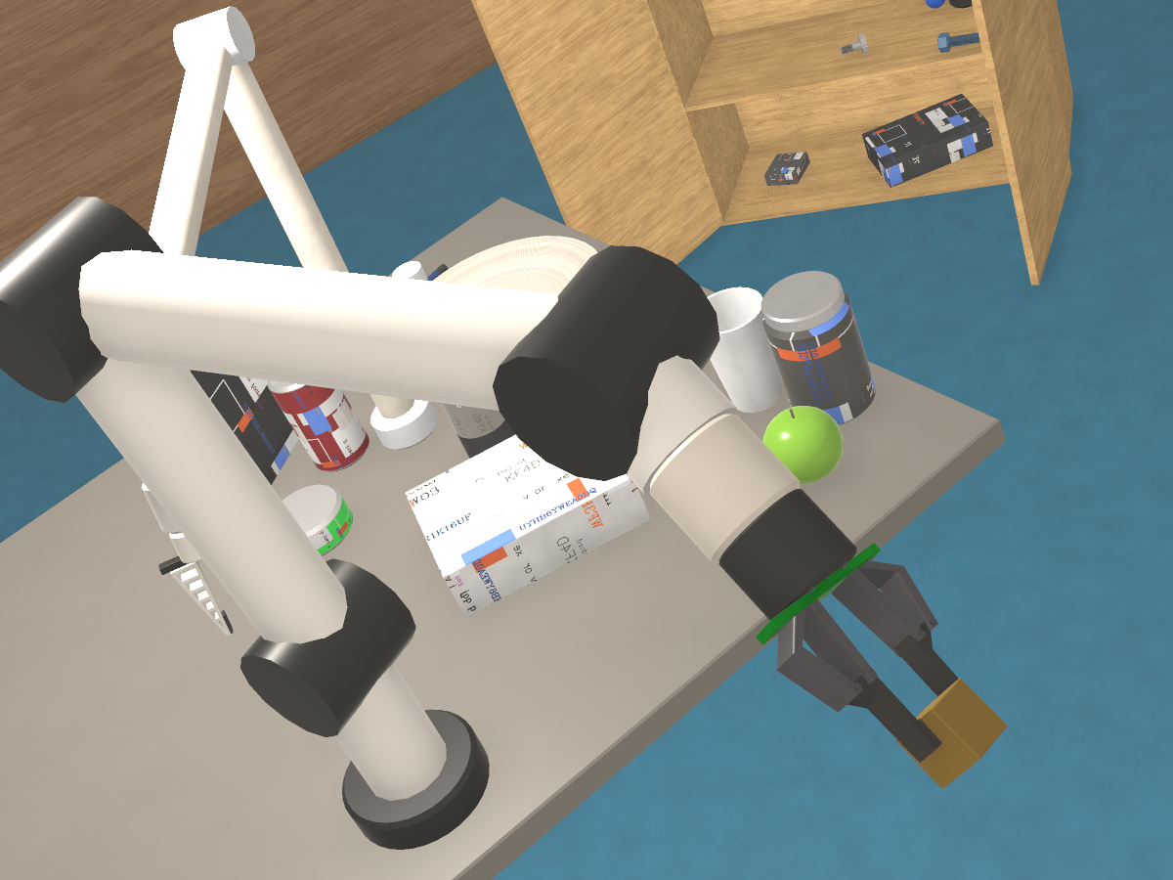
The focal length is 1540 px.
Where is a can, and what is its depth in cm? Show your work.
Location: (323, 423)
Edges: (295, 431), (347, 400)
Span in pixels = sqrt((347 - 295)^2 + (431 - 400)^2) = 61 px
Real span ≈ 6.4 cm
Depth = focal length * real span / span in pixels = 1540 * 6.4 / 61 = 161.6 cm
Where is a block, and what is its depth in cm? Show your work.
Location: (958, 732)
Edges: (920, 766), (983, 702)
Span in pixels = sqrt((983 - 920)^2 + (766 - 702)^2) = 90 px
Real span ≈ 4.7 cm
Depth = focal length * real span / span in pixels = 1540 * 4.7 / 90 = 80.4 cm
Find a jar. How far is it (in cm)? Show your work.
Location: (818, 345)
Edges: (793, 275), (844, 422)
Span in pixels = sqrt((844 - 793)^2 + (422 - 275)^2) = 156 px
Real span ≈ 14.5 cm
Depth = focal length * real span / span in pixels = 1540 * 14.5 / 156 = 143.1 cm
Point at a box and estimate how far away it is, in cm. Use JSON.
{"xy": [516, 520], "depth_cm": 141.4}
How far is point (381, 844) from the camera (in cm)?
123.9
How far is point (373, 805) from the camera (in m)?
1.24
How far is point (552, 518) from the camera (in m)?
1.40
